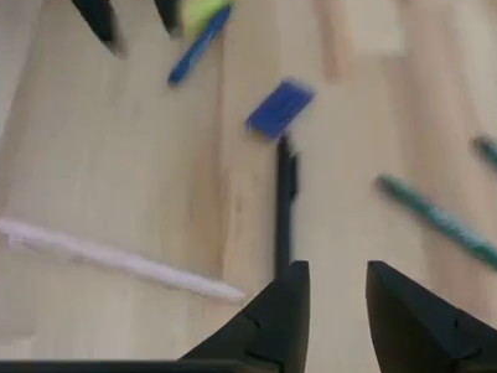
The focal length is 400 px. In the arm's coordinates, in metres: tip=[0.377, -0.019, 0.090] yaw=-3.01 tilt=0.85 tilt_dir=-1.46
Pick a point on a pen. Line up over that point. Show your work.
Pen: pixel (180, 72)
Spot straight below the gripper: (323, 344)
Error right in the image ≈ -0.096 m
Error up in the image ≈ 0.176 m
Image right, in the arm's axes = (cos(yaw), sin(yaw)) = (cos(-3.01), sin(-3.01)) = (-0.991, -0.131)
Image up, in the arm's axes = (-sin(yaw), cos(yaw)) = (0.131, -0.991)
Move = error right × image right + error up × image up = -0.096 × (-0.991, -0.131) + 0.176 × (0.131, -0.991) = (0.118, -0.162) m
Target = tip + move = (0.377, -0.019) + (0.118, -0.162) = (0.495, -0.181) m
Distance to move = √(0.118² + (-0.162)²) = 0.200 m
Lined up before moving (within 0.02 m)? 0.200 ≥ 0.02, so no
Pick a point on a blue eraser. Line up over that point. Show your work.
Blue eraser: pixel (290, 97)
Spot straight below the gripper: (323, 344)
Error right in the image ≈ -0.020 m
Error up in the image ≈ 0.156 m
Image right, in the arm's axes = (cos(yaw), sin(yaw)) = (cos(-3.01), sin(-3.01)) = (-0.991, -0.131)
Image up, in the arm's axes = (-sin(yaw), cos(yaw)) = (0.131, -0.991)
Move = error right × image right + error up × image up = -0.020 × (-0.991, -0.131) + 0.156 × (0.131, -0.991) = (0.040, -0.152) m
Target = tip + move = (0.377, -0.019) + (0.040, -0.152) = (0.417, -0.171) m
Distance to move = √(0.040² + (-0.152)²) = 0.157 m
Lined up before moving (within 0.02 m)? 0.157 ≥ 0.02, so no
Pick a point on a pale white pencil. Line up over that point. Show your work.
Pale white pencil: pixel (37, 237)
Spot straight below the gripper: (323, 344)
Error right in the image ≈ -0.157 m
Error up in the image ≈ 0.054 m
Image right, in the arm's axes = (cos(yaw), sin(yaw)) = (cos(-3.01), sin(-3.01)) = (-0.991, -0.131)
Image up, in the arm's axes = (-sin(yaw), cos(yaw)) = (0.131, -0.991)
Move = error right × image right + error up × image up = -0.157 × (-0.991, -0.131) + 0.054 × (0.131, -0.991) = (0.163, -0.033) m
Target = tip + move = (0.377, -0.019) + (0.163, -0.033) = (0.540, -0.052) m
Distance to move = √(0.163² + (-0.033)²) = 0.166 m
Lined up before moving (within 0.02 m)? 0.166 ≥ 0.02, so no
